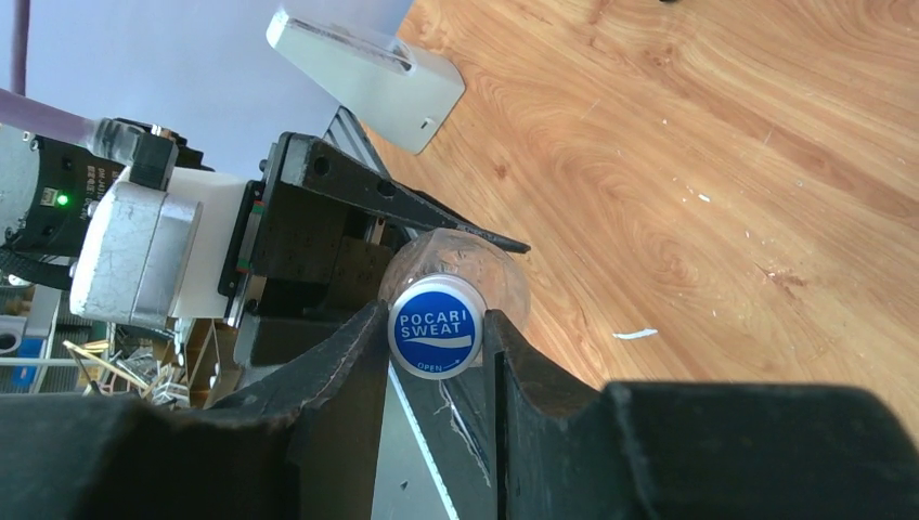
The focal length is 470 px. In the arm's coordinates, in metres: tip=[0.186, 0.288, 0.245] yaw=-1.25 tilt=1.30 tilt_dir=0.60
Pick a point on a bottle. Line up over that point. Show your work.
Bottle: at (451, 276)
Going straight down, the gripper lands at: (695, 359)
Error right in the image: about 0.015 m, ignoring height (the point only appears left of the landing spot because of the viewpoint)
Error up in the image: about 0.009 m
Image right, in the arm's axes = (cos(yaw), sin(yaw)) = (cos(-1.25), sin(-1.25)) = (0.315, -0.949)
Image up, in the arm's axes = (-sin(yaw), cos(yaw)) = (0.949, 0.315)
Move = error right * image right + error up * image up = 0.015 * (0.315, -0.949) + 0.009 * (0.949, 0.315) = (0.013, -0.011) m
Goal = tip + move = (0.186, 0.288) + (0.013, -0.011) = (0.199, 0.277) m
Length of the move = sqrt(0.013^2 + (-0.011)^2) = 0.017 m
Already lined up (within 0.02 m)? 0.017 < 0.02, so yes
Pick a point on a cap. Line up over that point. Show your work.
Cap: at (438, 309)
Going straight down, the gripper lands at: (695, 359)
Error right in the image: about 0.013 m, ignoring height (the point only appears left of the landing spot because of the viewpoint)
Error up in the image: about -0.001 m
Image right, in the arm's axes = (cos(yaw), sin(yaw)) = (cos(-1.25), sin(-1.25)) = (0.315, -0.949)
Image up, in the arm's axes = (-sin(yaw), cos(yaw)) = (0.949, 0.315)
Move = error right * image right + error up * image up = 0.013 * (0.315, -0.949) + (-0.001) * (0.949, 0.315) = (0.003, -0.013) m
Goal = tip + move = (0.186, 0.288) + (0.003, -0.013) = (0.189, 0.275) m
Length of the move = sqrt(0.003^2 + (-0.013)^2) = 0.013 m
Already lined up (within 0.02 m)? 0.013 < 0.02, so yes
